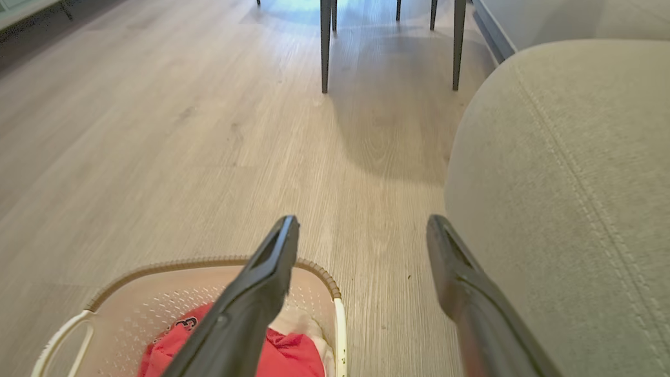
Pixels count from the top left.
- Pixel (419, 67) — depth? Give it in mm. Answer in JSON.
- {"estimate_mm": 975}
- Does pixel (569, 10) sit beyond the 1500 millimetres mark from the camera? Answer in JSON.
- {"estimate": false}
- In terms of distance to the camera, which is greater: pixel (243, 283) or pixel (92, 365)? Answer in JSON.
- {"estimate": "pixel (92, 365)"}
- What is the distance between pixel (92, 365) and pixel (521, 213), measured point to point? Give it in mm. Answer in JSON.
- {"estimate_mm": 474}
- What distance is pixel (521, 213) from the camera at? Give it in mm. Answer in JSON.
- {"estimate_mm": 242}
